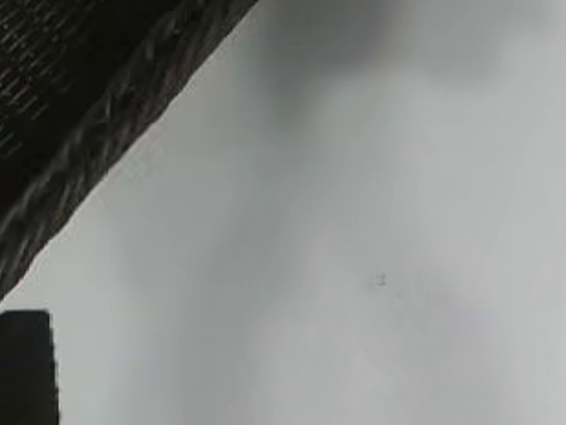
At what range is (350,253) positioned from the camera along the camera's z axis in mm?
356

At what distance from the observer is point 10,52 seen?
0.376 meters

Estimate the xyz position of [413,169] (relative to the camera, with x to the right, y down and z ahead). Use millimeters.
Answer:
(48, -16, 344)

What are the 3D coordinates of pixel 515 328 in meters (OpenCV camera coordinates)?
(0.083, 0.041, 0.337)

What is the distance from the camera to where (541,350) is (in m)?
0.335

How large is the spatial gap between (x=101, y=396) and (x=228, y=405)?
0.188 ft

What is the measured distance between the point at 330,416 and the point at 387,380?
0.089ft

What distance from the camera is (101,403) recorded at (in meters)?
0.404

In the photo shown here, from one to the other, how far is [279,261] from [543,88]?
12.0 centimetres

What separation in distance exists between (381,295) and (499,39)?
104mm

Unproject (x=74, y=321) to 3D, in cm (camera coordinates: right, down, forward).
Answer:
(-8.6, 4.5, 40.6)

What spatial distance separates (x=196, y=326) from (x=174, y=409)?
1.39 inches

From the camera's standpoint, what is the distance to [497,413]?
0.343 meters

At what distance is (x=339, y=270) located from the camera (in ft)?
1.176

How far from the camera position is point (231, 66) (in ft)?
1.203

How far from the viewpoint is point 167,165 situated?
382 mm

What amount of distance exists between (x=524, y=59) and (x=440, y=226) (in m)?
0.068

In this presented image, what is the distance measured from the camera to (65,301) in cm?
40.6
